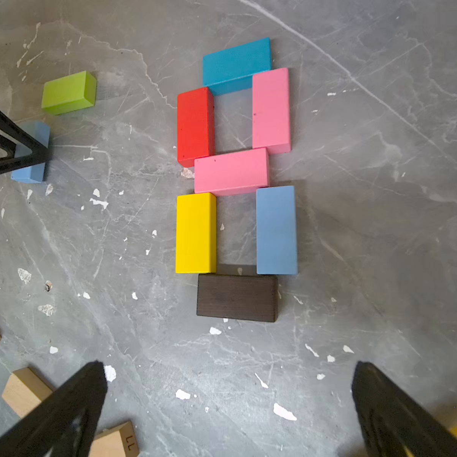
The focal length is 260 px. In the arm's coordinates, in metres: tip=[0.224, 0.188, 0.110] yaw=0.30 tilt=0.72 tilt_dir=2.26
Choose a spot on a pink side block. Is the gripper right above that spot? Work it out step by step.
Pink side block: pixel (271, 111)
Going straight down, the gripper lands at: (268, 330)
Gap right in the image ≈ 0.009 m
Gap up in the image ≈ 0.155 m
Image right, in the arm's axes = (cos(yaw), sin(yaw)) = (cos(0.30), sin(0.30)) = (0.955, 0.296)
Image up, in the arm's axes = (-sin(yaw), cos(yaw)) = (-0.296, 0.955)
Move = gap right × image right + gap up × image up = 0.009 × (0.955, 0.296) + 0.155 × (-0.296, 0.955) = (-0.037, 0.151) m
Goal = tip + move = (0.224, 0.188) + (-0.037, 0.151) = (0.187, 0.339) m
Length of the move = √((-0.037)² + 0.151²) = 0.155 m
Lined up (within 0.02 m)? 0.155 ≥ 0.02, so no
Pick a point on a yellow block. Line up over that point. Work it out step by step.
Yellow block: pixel (195, 233)
Going straight down, the gripper lands at: (268, 330)
Gap right in the image ≈ -0.052 m
Gap up in the image ≈ 0.067 m
Image right, in the arm's axes = (cos(yaw), sin(yaw)) = (cos(0.30), sin(0.30)) = (0.955, 0.296)
Image up, in the arm's axes = (-sin(yaw), cos(yaw)) = (-0.296, 0.955)
Move = gap right × image right + gap up × image up = -0.052 × (0.955, 0.296) + 0.067 × (-0.296, 0.955) = (-0.069, 0.049) m
Goal = tip + move = (0.224, 0.188) + (-0.069, 0.049) = (0.155, 0.237) m
Length of the move = √((-0.069)² + 0.049²) = 0.085 m
Lined up before moving (within 0.02 m)? 0.085 ≥ 0.02, so no
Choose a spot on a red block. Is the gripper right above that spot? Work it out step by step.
Red block: pixel (195, 126)
Going straight down, the gripper lands at: (268, 330)
Gap right in the image ≈ -0.054 m
Gap up in the image ≈ 0.154 m
Image right, in the arm's axes = (cos(yaw), sin(yaw)) = (cos(0.30), sin(0.30)) = (0.955, 0.296)
Image up, in the arm's axes = (-sin(yaw), cos(yaw)) = (-0.296, 0.955)
Move = gap right × image right + gap up × image up = -0.054 × (0.955, 0.296) + 0.154 × (-0.296, 0.955) = (-0.097, 0.131) m
Goal = tip + move = (0.224, 0.188) + (-0.097, 0.131) = (0.127, 0.319) m
Length of the move = √((-0.097)² + 0.131²) = 0.163 m
Lined up (within 0.02 m)? 0.163 ≥ 0.02, so no
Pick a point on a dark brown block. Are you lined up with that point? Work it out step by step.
Dark brown block: pixel (237, 297)
Going straight down, the gripper lands at: (268, 330)
Gap right in the image ≈ -0.020 m
Gap up in the image ≈ 0.023 m
Image right, in the arm's axes = (cos(yaw), sin(yaw)) = (cos(0.30), sin(0.30)) = (0.955, 0.296)
Image up, in the arm's axes = (-sin(yaw), cos(yaw)) = (-0.296, 0.955)
Move = gap right × image right + gap up × image up = -0.020 × (0.955, 0.296) + 0.023 × (-0.296, 0.955) = (-0.026, 0.016) m
Goal = tip + move = (0.224, 0.188) + (-0.026, 0.016) = (0.198, 0.204) m
Length of the move = √((-0.026)² + 0.016²) = 0.031 m
Lined up (within 0.02 m)? 0.031 ≥ 0.02, so no
